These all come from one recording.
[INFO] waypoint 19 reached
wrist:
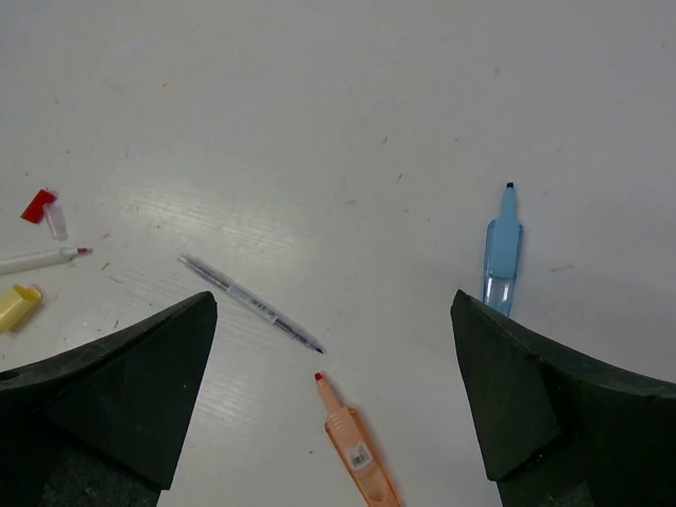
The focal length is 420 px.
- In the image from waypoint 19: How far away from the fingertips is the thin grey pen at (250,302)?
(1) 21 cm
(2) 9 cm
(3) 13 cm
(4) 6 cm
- 1
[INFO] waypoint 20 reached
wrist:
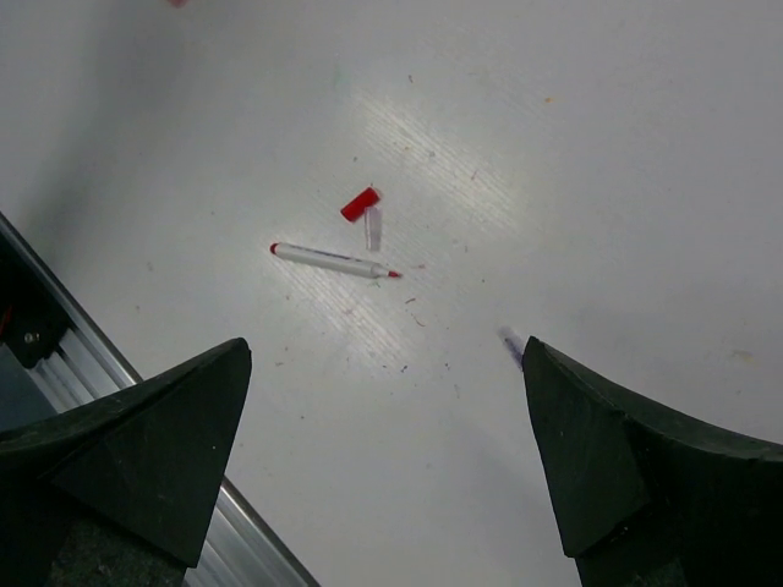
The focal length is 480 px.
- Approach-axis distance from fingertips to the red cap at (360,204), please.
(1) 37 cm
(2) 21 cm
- 2
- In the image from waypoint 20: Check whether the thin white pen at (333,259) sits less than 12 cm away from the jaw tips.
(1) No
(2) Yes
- 1
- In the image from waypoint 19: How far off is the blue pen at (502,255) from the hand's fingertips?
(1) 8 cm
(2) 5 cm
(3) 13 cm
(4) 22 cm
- 4
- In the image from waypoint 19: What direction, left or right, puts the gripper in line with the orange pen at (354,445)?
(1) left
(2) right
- 2
